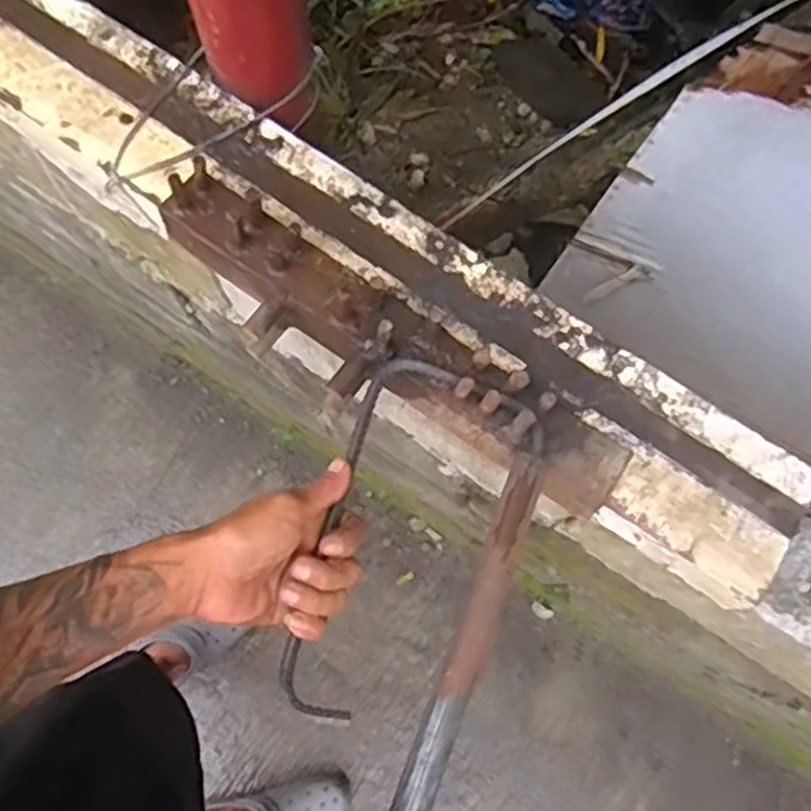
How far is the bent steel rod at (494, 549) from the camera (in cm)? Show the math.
Endpoints: (451, 372), (340, 721)
Actual size ≈ 25.1 cm
Apparent size = √((451 − 340)² + (721 − 372)²) = 366 px
Focal length ≈ 760 px
Distance = focal length × actual size ÷ apparent size = 760 × 25.1 ÷ 366 = 52.1 cm
